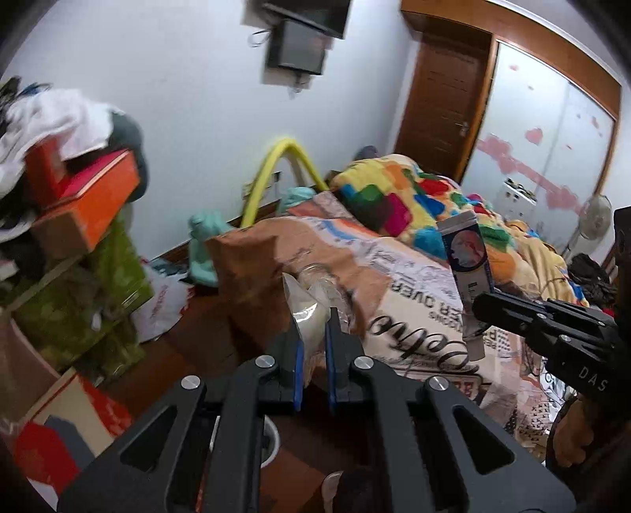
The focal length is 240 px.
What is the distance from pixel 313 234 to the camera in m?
0.62

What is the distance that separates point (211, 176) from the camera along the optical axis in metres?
1.08

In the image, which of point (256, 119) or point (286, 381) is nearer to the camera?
point (286, 381)

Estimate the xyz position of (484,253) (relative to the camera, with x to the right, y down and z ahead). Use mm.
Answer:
(108, 0, 128)

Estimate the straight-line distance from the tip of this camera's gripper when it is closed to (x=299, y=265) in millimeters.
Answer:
383

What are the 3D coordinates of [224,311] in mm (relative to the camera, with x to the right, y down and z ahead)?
(-393, 242, 969)

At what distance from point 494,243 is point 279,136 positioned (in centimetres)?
124.4

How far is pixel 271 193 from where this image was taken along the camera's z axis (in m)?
1.52

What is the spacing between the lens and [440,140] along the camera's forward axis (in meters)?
2.43

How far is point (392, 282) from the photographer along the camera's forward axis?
1.888 feet

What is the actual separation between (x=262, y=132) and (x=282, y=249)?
0.96 m

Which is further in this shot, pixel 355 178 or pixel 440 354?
pixel 355 178

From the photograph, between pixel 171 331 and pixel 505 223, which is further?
pixel 505 223

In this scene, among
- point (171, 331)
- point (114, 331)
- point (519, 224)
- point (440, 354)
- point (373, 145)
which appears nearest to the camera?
point (440, 354)

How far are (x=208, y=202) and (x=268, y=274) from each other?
0.82 m

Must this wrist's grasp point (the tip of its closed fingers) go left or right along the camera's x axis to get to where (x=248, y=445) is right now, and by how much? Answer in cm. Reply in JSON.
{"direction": "left", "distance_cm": 1.6}

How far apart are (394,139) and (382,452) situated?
3.31 meters

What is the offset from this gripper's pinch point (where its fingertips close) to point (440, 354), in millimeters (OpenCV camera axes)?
(263, 175, 300)

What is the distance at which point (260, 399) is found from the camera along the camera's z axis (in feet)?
0.21

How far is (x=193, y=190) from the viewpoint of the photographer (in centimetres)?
103.2

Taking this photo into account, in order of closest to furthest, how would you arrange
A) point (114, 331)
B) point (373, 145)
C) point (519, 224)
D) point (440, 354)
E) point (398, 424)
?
point (398, 424) → point (440, 354) → point (114, 331) → point (519, 224) → point (373, 145)

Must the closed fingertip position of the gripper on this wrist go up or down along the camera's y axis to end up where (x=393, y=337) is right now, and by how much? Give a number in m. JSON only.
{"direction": "down", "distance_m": 0.140}

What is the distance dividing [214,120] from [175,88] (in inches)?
10.57

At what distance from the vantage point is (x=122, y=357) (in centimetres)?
59.6

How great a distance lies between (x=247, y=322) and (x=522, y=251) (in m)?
1.10

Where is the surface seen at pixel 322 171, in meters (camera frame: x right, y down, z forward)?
(0.055, -0.673, 1.892)

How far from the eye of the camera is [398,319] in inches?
19.13
